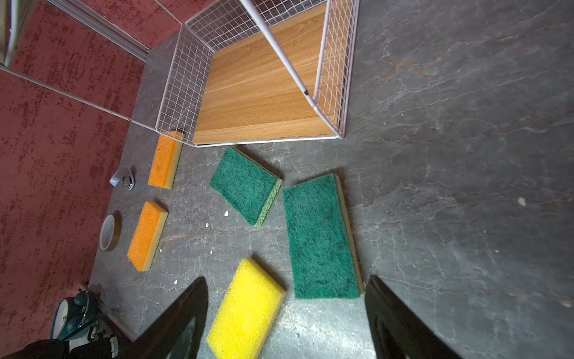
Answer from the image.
- Determine the lateral and vertical displacement of the end effector required to align it with the yellow sponge at 250,307 in the end effector's frame. I need it in centimeters. Round it. Format: JSON Use signs: + is left and down.
- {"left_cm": 4, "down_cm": 16}
- Am I to the right of the orange sponge at 168,150, meaning I should slide left? Format: JSON
- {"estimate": true}
- Do you know how far the fingertips are from the dark green sponge at 321,246 in centimeters? Round it. Format: JSON
- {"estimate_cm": 13}
- How far does the yellow sponge at 250,307 lie from the point of view of this shot in centimeters? Round it. Format: JSON
- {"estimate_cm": 25}
- Tell me the distance from the viewpoint to the orange sponge at 168,150. I need it in centimeters. Round it. Format: JSON
- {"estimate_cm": 43}
